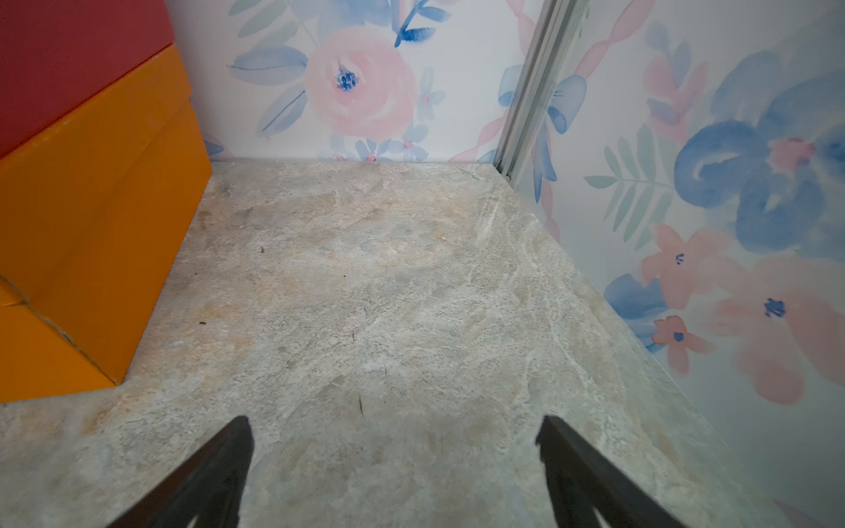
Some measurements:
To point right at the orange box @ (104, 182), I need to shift 0.177 m left and 0.051 m up.
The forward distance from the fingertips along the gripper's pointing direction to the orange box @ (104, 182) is 0.111 m.
